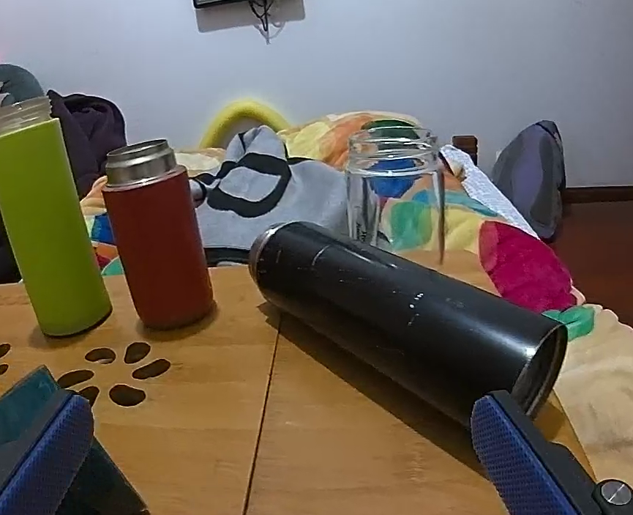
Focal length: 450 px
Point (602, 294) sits 133.2cm from the camera.
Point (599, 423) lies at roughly 30.3cm from the camera.
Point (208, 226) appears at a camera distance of 53.5cm.
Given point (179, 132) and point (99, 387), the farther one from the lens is point (179, 132).
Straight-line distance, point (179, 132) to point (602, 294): 175.6cm.
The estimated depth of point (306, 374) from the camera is 25.8cm.
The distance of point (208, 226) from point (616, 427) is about 48.3cm.
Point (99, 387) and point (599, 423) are 38.1cm apart.
